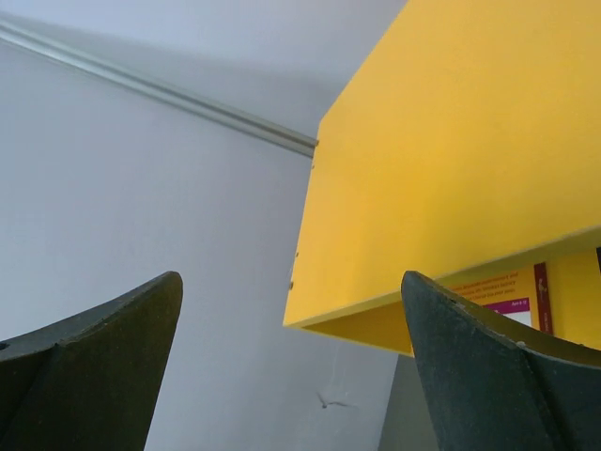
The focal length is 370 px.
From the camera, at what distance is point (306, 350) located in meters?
0.70

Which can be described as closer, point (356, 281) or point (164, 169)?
point (356, 281)

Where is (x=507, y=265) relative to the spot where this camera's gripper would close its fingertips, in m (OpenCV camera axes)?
(0.089, -0.005, 0.001)

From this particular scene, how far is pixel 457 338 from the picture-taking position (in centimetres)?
10.0

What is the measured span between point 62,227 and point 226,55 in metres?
0.38

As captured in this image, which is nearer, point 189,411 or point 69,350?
point 69,350

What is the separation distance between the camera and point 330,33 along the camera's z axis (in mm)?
405

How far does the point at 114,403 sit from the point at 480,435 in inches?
3.61

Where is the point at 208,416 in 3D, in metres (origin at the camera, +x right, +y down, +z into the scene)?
(-0.160, 0.329, 0.639)

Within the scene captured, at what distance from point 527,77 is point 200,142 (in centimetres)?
57.7

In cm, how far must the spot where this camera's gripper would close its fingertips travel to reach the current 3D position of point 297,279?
19.2

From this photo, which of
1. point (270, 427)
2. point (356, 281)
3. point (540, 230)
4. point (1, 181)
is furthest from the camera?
point (270, 427)

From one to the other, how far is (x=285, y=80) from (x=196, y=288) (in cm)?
37.5

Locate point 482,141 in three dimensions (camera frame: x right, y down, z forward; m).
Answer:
(0.087, -0.042, 0.175)

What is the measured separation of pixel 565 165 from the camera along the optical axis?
0.13 m

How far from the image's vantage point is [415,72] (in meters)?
0.26

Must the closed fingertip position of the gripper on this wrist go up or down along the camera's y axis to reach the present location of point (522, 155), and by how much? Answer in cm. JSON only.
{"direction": "up", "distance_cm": 5.0}

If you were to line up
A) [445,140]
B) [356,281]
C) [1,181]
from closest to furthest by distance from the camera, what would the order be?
[445,140] < [356,281] < [1,181]

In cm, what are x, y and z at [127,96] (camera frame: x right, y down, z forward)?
(-29.4, -22.4, 61.8)

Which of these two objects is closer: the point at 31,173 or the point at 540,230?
the point at 540,230

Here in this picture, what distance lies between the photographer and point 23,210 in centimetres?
56.8

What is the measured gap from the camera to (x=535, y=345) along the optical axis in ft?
0.26

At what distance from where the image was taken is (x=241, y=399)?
658mm

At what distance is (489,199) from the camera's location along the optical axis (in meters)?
0.16

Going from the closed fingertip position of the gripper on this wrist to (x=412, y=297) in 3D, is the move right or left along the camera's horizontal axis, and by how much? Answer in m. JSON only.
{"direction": "right", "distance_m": 0.046}

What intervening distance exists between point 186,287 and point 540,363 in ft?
2.06

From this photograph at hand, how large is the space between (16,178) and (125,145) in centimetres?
16.7
